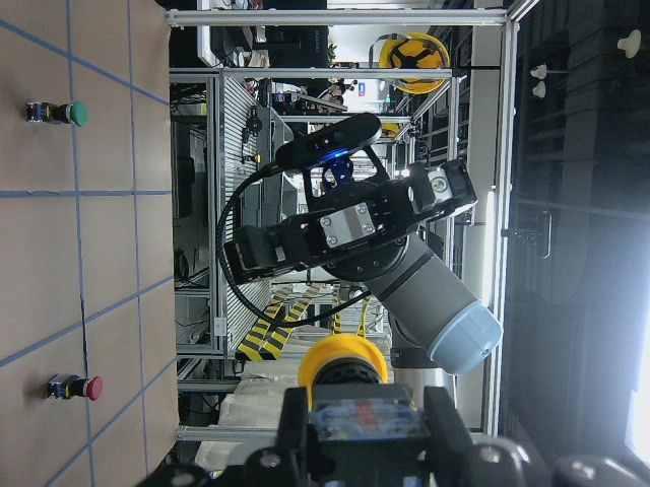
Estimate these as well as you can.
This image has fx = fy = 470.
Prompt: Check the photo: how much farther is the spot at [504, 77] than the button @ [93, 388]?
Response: 481 mm

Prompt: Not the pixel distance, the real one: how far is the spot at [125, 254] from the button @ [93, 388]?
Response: 348 mm

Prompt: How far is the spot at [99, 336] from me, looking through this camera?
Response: 941 mm

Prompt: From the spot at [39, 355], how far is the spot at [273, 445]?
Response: 791 mm

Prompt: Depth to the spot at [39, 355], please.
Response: 757 mm

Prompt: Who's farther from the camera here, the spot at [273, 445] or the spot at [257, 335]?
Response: The spot at [257, 335]

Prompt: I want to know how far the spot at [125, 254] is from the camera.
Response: 1051 mm

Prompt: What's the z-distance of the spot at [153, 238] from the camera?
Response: 1204 mm

